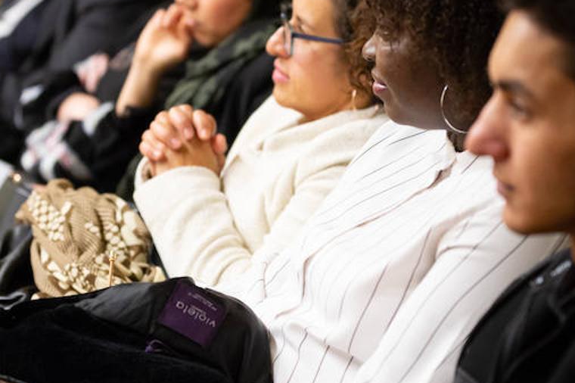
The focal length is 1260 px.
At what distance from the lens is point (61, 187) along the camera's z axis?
2241 millimetres

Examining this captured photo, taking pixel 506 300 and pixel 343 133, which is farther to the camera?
pixel 343 133

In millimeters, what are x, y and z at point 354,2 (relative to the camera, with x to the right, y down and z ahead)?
(102, -288, 1905)

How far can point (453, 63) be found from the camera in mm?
1391

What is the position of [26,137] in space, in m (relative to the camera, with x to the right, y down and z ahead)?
(-0.61, -0.13, 2.97)

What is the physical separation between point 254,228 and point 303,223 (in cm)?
16

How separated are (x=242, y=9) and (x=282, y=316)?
1066mm

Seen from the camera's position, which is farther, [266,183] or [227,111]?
[227,111]

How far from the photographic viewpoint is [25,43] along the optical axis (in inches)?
147

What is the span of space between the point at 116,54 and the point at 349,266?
1.63 metres

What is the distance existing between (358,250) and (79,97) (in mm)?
1516

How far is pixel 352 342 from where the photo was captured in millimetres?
1415

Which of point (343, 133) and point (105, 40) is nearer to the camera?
point (343, 133)

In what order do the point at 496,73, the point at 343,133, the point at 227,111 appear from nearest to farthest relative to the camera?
the point at 496,73, the point at 343,133, the point at 227,111

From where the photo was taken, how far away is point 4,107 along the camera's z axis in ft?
10.2

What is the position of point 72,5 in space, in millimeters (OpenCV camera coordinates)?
(-596, -515, 3484)

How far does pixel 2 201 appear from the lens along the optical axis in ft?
7.48

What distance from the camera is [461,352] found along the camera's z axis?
121cm

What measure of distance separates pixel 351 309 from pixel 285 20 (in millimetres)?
719

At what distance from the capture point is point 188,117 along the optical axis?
6.87ft

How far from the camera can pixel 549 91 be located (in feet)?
3.49

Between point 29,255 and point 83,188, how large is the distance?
187mm

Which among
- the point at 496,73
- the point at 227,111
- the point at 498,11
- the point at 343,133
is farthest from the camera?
the point at 227,111
